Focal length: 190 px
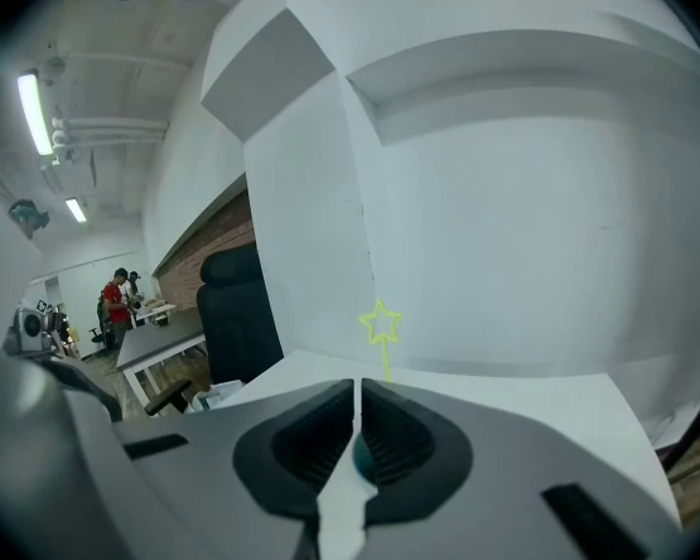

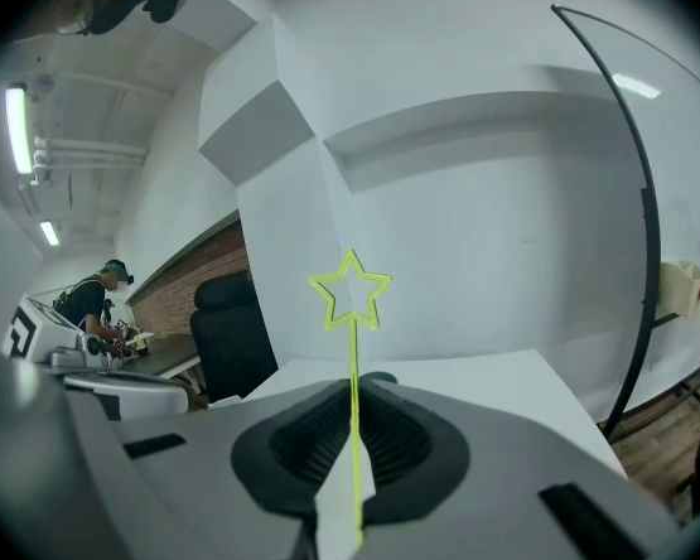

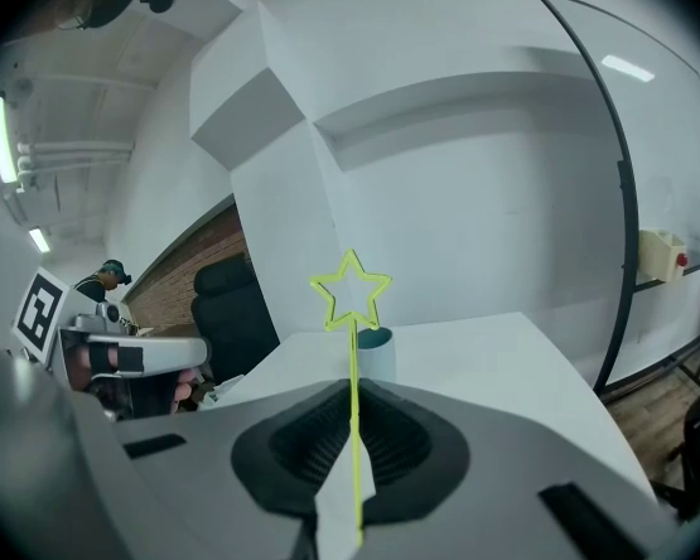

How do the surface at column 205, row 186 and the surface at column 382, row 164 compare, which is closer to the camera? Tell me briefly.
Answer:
The surface at column 382, row 164, by the look of it.
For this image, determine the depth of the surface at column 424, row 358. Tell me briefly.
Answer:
Close to 0.397 m.
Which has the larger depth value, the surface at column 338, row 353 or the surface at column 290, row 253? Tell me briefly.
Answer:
The surface at column 290, row 253 is further away.
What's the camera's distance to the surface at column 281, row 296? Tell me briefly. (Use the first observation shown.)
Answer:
The surface at column 281, row 296 sits about 0.575 m away.
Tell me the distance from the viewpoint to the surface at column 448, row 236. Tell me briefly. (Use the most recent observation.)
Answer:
I'd say 0.616 m.
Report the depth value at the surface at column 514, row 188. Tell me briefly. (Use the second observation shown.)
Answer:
That's 0.459 m.
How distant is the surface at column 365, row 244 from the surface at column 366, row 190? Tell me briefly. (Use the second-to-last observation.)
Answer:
Around 0.193 m.
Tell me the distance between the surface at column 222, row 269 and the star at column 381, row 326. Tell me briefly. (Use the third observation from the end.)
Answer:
Around 0.748 m.
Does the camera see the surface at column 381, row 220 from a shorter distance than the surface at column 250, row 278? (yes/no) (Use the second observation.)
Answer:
yes
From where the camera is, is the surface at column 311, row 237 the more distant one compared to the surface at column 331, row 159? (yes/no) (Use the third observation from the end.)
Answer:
yes
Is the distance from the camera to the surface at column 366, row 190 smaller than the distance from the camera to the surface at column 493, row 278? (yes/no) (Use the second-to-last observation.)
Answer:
no
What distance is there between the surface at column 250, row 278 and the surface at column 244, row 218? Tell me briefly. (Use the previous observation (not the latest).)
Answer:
About 0.308 m, straight-line.
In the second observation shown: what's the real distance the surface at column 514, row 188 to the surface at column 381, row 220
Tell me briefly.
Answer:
~0.464 m
